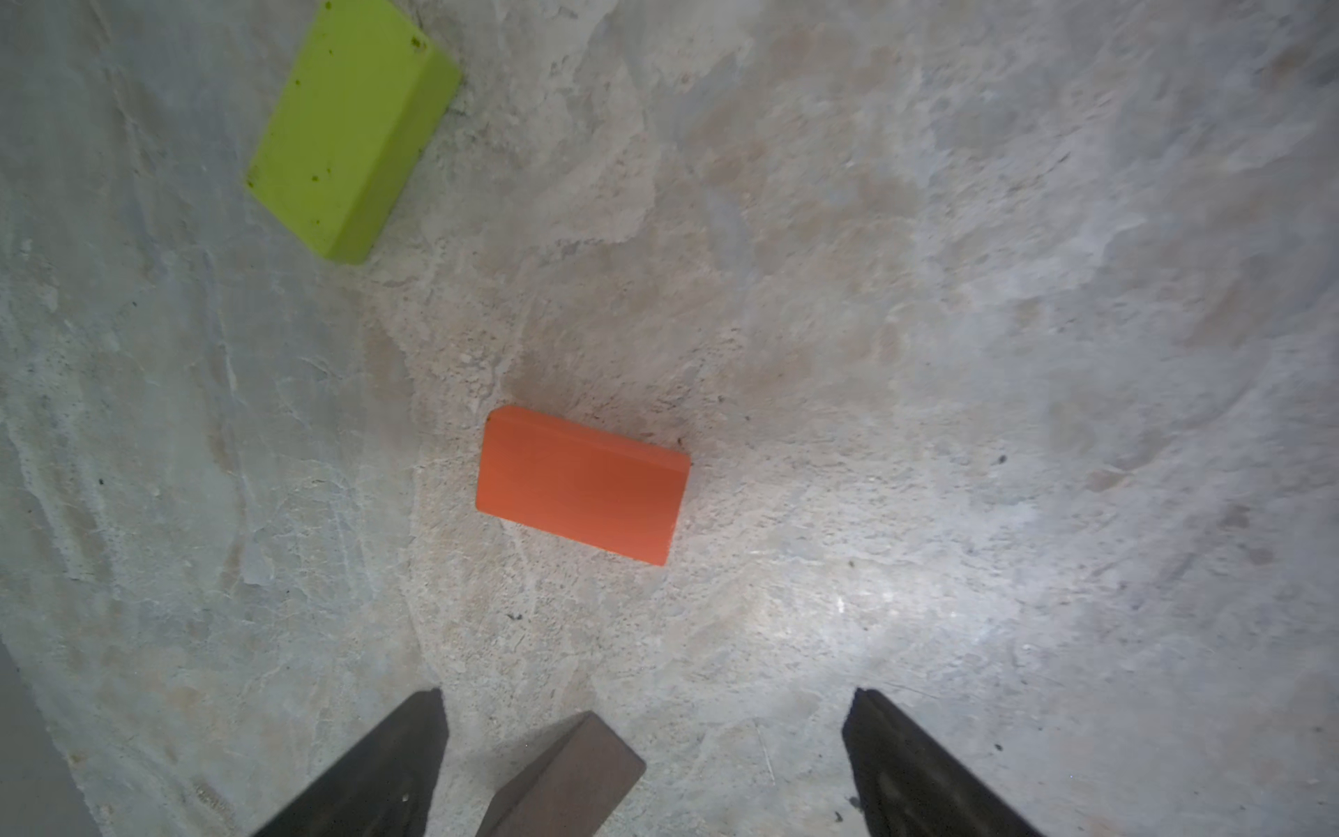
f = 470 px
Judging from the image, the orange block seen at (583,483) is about 60 millimetres long.
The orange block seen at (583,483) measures 32 millimetres across.
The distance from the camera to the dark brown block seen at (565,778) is 169 millimetres.
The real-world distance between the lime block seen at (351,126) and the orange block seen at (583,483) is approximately 106 millimetres.
